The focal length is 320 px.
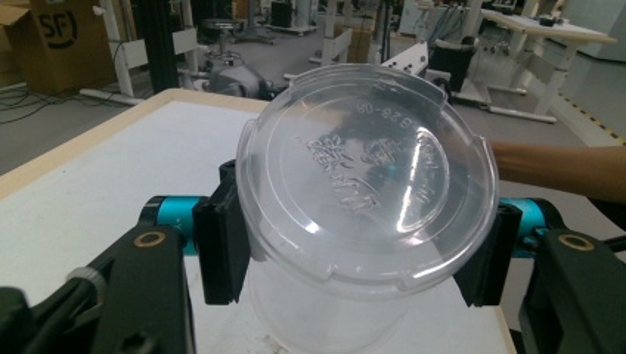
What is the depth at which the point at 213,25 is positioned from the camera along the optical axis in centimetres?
276.6

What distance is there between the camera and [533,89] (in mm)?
3105

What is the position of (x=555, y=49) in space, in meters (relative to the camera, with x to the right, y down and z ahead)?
(2.353, -1.239, 3.081)

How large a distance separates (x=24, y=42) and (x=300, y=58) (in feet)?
7.724

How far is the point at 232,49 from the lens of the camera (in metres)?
3.639

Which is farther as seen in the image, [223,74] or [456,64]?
[456,64]

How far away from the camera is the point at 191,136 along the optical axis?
501 mm

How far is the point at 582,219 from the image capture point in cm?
139.9

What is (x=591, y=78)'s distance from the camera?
3.879 meters

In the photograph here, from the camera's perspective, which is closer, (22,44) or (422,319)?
(422,319)

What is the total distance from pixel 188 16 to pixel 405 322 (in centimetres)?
280.5

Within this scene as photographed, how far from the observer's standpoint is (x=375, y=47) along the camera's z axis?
3223 mm

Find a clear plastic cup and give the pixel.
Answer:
(362, 183)

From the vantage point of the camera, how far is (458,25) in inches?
115.84

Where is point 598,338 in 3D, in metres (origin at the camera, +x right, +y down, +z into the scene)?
(0.042, 0.024, 0.047)

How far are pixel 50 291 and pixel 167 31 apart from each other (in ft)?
4.068

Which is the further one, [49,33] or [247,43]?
[247,43]

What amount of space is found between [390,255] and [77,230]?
349mm
